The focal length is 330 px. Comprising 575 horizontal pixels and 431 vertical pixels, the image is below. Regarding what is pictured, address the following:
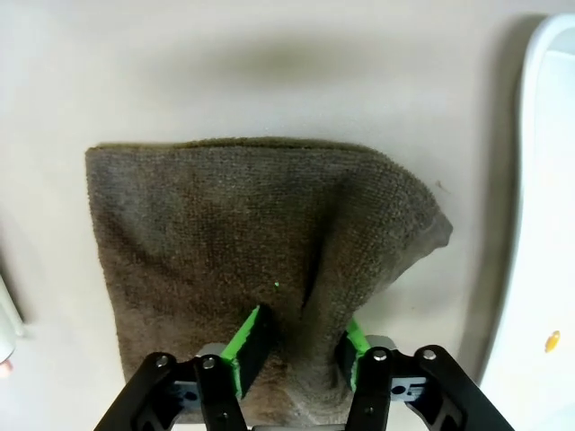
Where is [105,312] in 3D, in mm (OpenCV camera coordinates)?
(-100, 49, 157)

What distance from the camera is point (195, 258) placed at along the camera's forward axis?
0.430ft

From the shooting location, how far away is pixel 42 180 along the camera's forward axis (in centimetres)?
13.1

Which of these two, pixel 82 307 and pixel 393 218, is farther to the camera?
pixel 82 307

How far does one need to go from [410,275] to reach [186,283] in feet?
0.34

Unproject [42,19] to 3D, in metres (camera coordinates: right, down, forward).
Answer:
(-0.119, -0.098, 0.103)

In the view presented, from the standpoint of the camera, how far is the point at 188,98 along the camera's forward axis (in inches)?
4.77

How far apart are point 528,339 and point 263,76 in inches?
8.63

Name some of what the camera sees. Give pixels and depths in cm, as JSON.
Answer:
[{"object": "silver tray", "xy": [550, 180], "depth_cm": 12.9}, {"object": "brown cloth", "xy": [225, 225], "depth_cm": 12.6}]

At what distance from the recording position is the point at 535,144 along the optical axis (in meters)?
0.12

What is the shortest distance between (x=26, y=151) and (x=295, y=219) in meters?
0.14

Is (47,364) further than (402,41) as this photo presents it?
Yes

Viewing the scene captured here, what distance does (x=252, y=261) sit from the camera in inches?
5.13

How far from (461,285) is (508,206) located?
4.7 centimetres

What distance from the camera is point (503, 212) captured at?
0.14m

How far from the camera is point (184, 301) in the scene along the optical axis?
138 millimetres

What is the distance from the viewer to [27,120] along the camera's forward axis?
0.12m

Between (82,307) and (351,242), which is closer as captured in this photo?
(351,242)
